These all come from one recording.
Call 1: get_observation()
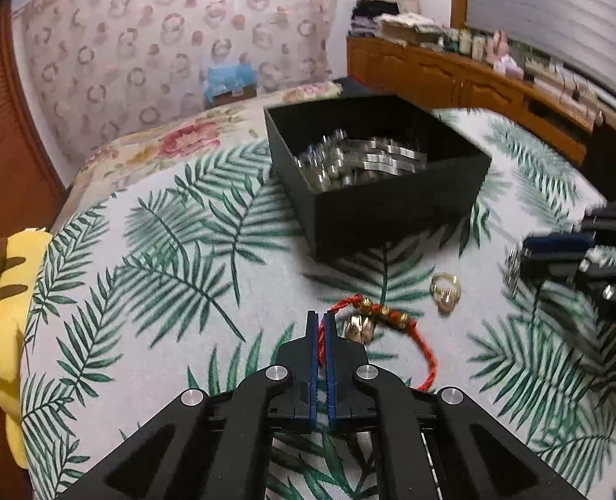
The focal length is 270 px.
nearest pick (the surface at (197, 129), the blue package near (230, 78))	the surface at (197, 129)
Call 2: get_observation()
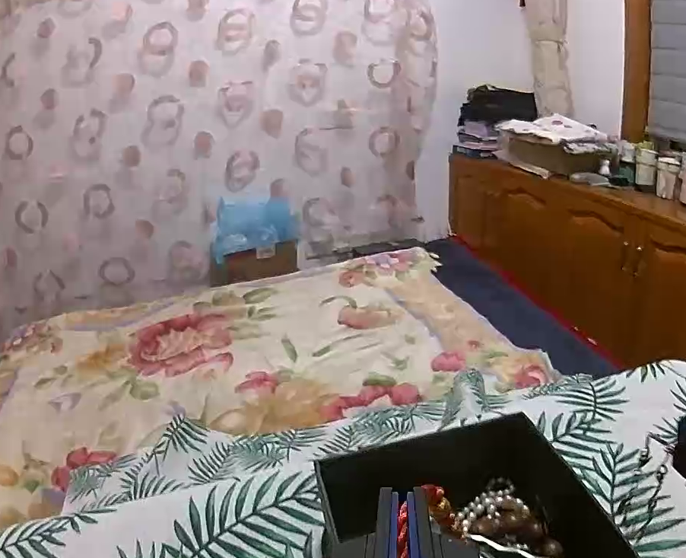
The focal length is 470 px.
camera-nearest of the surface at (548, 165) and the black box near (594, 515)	the black box near (594, 515)
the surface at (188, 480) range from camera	630 mm
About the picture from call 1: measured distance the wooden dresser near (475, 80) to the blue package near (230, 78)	1551 mm
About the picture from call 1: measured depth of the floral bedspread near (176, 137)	975 mm
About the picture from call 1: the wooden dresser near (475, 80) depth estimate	973 mm
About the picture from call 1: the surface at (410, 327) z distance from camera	132 mm
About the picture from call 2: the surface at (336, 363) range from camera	946 mm
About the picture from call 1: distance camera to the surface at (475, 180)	151 mm
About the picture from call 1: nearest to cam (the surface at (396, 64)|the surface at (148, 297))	the surface at (148, 297)
